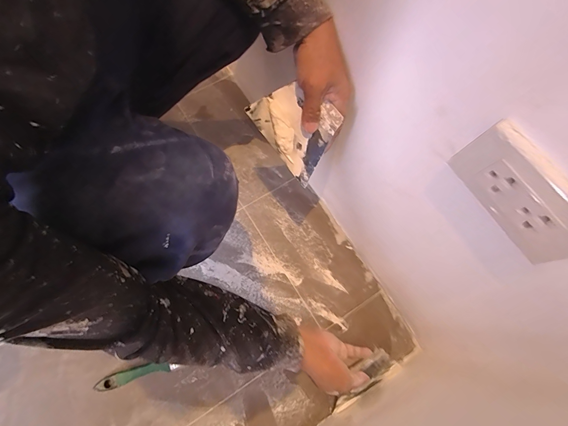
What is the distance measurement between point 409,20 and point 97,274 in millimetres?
389

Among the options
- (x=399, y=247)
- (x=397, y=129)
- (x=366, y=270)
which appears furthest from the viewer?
(x=366, y=270)

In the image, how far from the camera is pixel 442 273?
439 mm

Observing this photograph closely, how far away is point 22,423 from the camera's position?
482mm

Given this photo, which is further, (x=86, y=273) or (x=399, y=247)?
(x=399, y=247)

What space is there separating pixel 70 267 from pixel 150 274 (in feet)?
0.30

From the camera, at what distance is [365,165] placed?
46.5 cm

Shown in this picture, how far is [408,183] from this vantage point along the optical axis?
404 millimetres

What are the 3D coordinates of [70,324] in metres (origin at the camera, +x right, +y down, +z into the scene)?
(-0.164, 0.086, 0.222)

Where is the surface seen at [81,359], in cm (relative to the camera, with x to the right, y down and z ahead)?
(-35.2, 25.5, 50.6)

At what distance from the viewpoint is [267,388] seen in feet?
1.77

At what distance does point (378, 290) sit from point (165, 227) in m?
0.47

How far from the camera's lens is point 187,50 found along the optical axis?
0.41 meters

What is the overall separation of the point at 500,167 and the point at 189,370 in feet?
1.74

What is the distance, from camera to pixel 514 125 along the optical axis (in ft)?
0.85

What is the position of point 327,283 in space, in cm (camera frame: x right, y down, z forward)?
(8.2, 13.6, 61.1)

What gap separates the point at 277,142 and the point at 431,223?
0.22m

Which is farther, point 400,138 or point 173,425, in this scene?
point 173,425

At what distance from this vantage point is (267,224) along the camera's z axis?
2.078ft

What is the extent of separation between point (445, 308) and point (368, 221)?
0.549 feet

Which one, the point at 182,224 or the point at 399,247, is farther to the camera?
the point at 399,247

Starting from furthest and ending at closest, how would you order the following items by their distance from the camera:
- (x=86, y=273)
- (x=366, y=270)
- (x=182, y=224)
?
(x=366, y=270) > (x=182, y=224) > (x=86, y=273)

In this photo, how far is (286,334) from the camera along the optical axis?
0.43m
